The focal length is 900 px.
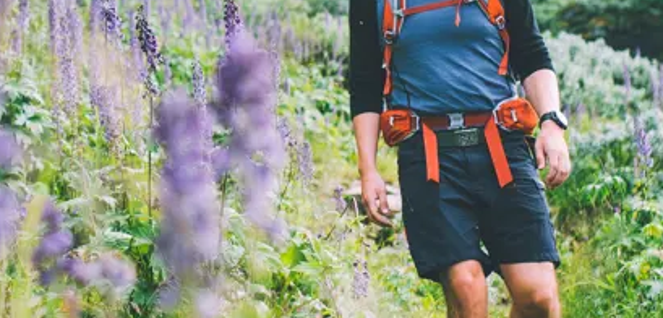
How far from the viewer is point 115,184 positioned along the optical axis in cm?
407

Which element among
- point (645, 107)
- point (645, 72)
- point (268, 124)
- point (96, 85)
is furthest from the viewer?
point (645, 72)

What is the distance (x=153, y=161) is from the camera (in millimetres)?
3988

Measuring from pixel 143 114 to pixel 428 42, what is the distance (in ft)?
6.12

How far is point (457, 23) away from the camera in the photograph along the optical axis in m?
3.52

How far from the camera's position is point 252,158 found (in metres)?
3.28

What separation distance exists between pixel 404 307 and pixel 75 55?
2214mm

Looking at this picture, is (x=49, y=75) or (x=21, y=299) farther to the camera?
(x=49, y=75)

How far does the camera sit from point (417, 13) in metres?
3.54

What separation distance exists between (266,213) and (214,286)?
685 mm

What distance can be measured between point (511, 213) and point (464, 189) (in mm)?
187

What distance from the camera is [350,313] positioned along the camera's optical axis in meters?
3.77

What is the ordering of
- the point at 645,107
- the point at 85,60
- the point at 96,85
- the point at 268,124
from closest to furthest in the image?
the point at 268,124, the point at 96,85, the point at 85,60, the point at 645,107

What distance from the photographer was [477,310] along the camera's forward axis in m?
3.41

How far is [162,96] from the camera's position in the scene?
428 cm

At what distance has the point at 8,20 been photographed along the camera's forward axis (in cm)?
574

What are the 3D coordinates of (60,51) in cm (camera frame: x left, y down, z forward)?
(130, -52, 420)

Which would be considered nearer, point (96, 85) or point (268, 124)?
point (268, 124)

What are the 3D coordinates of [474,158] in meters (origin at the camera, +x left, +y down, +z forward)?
(-0.50, 0.00, 3.47)

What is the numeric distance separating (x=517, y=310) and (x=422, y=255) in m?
0.41

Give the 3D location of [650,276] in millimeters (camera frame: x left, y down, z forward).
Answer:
(-1522, 573, 4828)

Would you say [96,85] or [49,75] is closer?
[96,85]

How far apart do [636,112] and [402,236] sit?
12.8 feet
